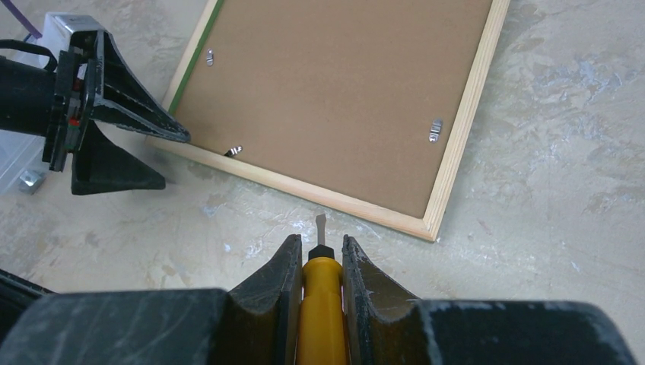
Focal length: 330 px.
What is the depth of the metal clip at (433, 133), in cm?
33.0
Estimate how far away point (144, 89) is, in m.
0.301
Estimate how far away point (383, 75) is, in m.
0.333
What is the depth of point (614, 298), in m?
0.253
